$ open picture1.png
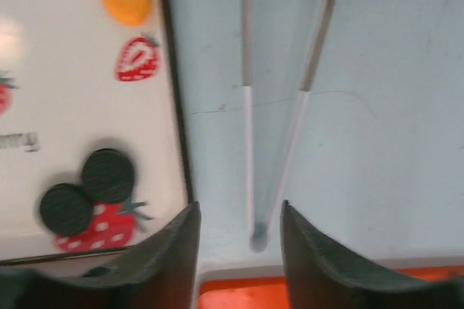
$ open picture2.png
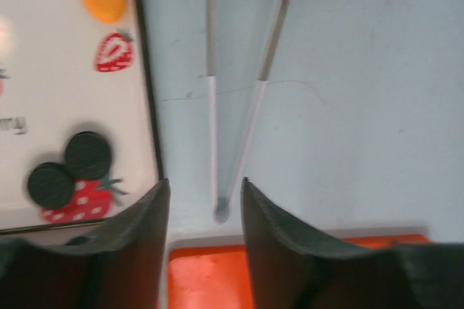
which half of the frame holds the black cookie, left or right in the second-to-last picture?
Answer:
Left
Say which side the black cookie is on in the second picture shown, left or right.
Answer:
Left
